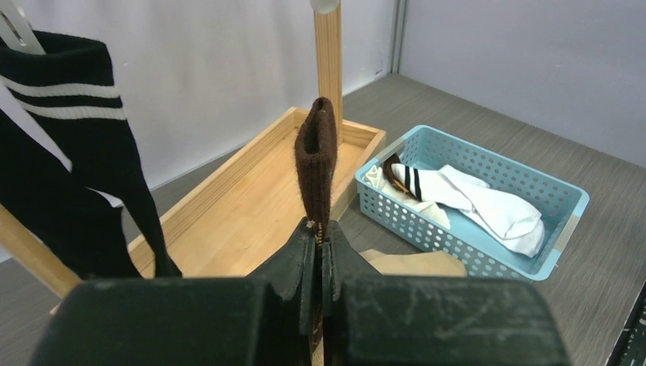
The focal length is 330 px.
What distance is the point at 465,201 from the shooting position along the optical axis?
561mm

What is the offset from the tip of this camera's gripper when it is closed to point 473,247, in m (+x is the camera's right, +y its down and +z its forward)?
(0.199, 0.063, 0.278)

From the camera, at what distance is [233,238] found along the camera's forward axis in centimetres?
54.9

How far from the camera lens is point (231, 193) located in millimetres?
628

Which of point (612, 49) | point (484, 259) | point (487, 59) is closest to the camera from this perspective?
point (484, 259)

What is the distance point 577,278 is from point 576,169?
0.900 ft

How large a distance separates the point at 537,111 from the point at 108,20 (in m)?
0.873

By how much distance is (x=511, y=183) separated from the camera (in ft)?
1.834

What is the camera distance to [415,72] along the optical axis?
0.965 metres

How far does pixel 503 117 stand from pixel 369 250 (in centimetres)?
55.5

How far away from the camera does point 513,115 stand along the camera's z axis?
0.804 m

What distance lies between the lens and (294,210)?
0.590m

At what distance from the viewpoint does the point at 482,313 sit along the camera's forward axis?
32 millimetres

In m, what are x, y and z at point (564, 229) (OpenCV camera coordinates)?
(0.323, 0.059, 0.436)

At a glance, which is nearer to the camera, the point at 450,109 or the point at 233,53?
the point at 233,53

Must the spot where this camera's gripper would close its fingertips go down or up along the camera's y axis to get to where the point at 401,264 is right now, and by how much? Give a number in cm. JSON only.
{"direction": "down", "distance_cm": 8.6}

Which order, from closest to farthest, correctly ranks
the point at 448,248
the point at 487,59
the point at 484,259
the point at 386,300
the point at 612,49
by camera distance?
the point at 386,300, the point at 484,259, the point at 448,248, the point at 612,49, the point at 487,59

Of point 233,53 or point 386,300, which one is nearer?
point 386,300

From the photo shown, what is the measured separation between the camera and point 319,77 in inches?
25.11

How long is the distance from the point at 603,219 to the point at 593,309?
19.4 cm

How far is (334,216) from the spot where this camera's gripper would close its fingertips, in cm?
40.3

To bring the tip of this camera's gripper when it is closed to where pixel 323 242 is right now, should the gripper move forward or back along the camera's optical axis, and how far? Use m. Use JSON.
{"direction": "back", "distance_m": 0.038}

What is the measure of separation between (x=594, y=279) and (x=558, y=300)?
0.252 ft

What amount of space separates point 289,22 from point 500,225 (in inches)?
22.78

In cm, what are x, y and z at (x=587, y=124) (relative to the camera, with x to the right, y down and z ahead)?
(56.9, -13.0, 69.8)

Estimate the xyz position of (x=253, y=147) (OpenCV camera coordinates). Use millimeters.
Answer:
(-141, -76, 668)

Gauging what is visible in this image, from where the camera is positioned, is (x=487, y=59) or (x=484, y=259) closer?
(x=484, y=259)
